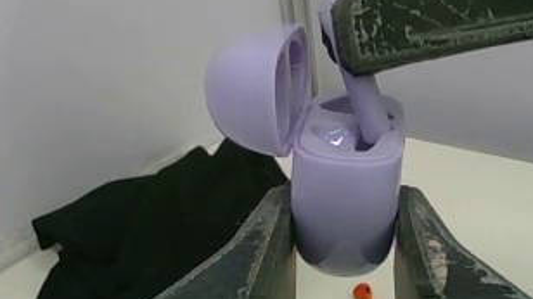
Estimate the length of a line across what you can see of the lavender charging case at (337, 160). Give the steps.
True size ≈ 4.6 cm
Endpoints: (257, 37), (392, 244)
Size in pixels = sqrt((392 - 257)^2 + (244 - 37)^2) = 247 px
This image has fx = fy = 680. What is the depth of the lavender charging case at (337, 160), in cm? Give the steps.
Depth = focal length * true size / size in pixels = 680 * 4.6 / 247 = 12.7 cm
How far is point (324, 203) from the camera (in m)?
0.12
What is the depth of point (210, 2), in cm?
85.7
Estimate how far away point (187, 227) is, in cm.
57.4
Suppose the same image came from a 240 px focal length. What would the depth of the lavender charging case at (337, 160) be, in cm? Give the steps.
Depth = focal length * true size / size in pixels = 240 * 4.6 / 247 = 4.5 cm
